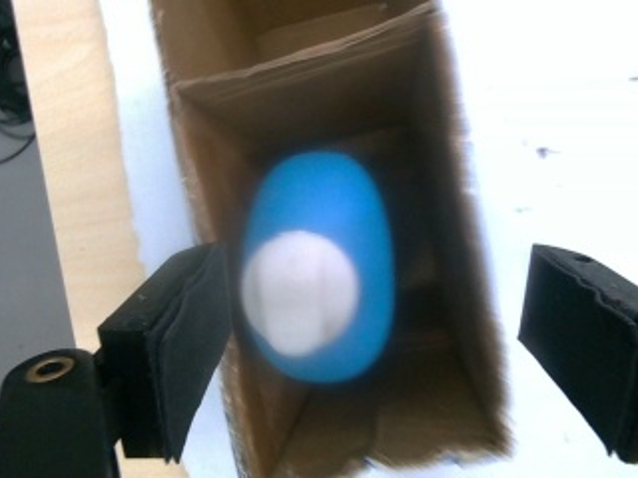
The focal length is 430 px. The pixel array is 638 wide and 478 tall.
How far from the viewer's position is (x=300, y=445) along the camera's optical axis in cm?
17.6

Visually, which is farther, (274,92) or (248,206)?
(248,206)

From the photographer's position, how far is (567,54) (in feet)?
0.941

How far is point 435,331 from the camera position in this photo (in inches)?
11.65

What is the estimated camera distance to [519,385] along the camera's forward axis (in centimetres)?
29.3

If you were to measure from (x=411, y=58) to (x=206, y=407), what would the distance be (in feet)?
0.931

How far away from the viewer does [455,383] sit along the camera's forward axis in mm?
201

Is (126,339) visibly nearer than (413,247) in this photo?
Yes

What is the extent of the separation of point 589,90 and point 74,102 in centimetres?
39.3

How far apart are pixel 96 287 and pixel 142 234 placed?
6.5 cm

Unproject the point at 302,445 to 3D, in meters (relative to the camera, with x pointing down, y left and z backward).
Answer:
(0.084, 0.007, -0.176)

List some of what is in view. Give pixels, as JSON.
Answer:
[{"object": "blue bottle", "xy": [335, 269]}]

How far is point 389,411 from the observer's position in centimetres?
18.5

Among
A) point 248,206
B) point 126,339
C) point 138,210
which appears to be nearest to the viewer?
point 126,339

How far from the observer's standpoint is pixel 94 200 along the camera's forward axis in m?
0.360

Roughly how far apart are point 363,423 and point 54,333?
113.4 cm

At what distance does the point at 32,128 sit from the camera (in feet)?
3.568

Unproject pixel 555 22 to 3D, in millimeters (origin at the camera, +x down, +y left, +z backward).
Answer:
(-148, -161, -288)
